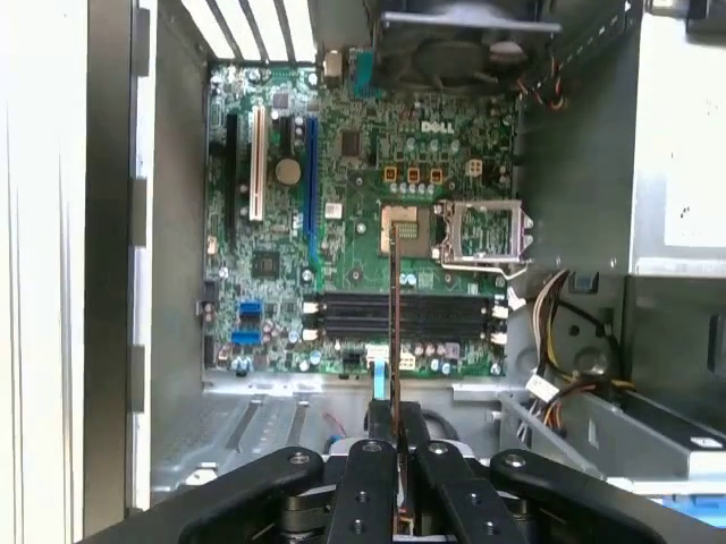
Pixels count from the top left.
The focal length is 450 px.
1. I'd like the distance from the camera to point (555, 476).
approximately 10 cm
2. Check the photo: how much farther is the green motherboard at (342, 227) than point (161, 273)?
approximately 8 cm
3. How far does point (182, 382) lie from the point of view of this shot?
approximately 32 cm
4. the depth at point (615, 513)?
approximately 9 cm
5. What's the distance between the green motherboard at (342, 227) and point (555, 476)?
approximately 28 cm
